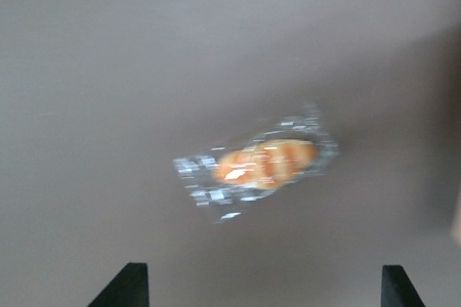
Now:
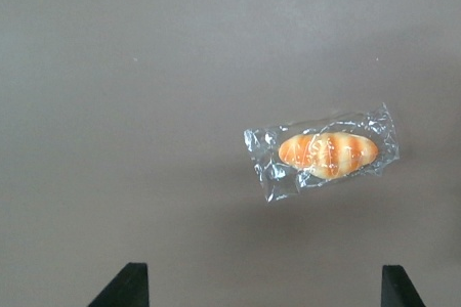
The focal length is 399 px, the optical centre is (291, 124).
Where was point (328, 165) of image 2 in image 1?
[268, 177]
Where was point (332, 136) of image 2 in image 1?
[266, 148]
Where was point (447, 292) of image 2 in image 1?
[414, 264]
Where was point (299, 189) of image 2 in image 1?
[246, 204]
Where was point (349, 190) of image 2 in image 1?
[298, 193]
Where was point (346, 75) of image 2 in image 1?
[267, 81]
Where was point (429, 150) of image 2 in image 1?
[368, 137]
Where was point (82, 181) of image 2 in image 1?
[31, 245]
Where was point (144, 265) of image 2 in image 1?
on the gripper
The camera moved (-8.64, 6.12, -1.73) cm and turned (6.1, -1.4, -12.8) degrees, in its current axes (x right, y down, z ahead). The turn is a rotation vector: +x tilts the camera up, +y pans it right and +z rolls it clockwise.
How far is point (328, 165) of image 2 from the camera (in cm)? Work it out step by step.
Same point in image 1: (268, 177)
Lens distortion: small
Without the rotation = (268, 177) rotated by (-6.1, 1.4, 12.8) degrees = (261, 215)
Parallax in x = 261 - 328 = -67 px
Pixels from centre = 261 - 291 = -30 px
Depth = (focal length * move right - pixels from centre * move ahead) / parallax = (399 * (-8.64) - (-30) * (-1.73)) / (-67) = (-3447.36 - 51.9) / (-67) = -3499.26 / (-67) = 52.2 cm
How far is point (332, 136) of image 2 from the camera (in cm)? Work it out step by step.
Same point in image 1: (266, 148)
Lens distortion: small
Without the rotation = (266, 148) rotated by (-6.1, 1.4, 12.8) degrees = (266, 186)
Parallax in x = 266 - 332 = -66 px
Pixels from centre = 266 - 291 = -25 px
Depth = (focal length * move right - pixels from centre * move ahead) / parallax = (399 * (-8.64) - (-25) * (-1.73)) / (-66) = (-3447.36 - 43.25) / (-66) = -3490.61 / (-66) = 52.9 cm
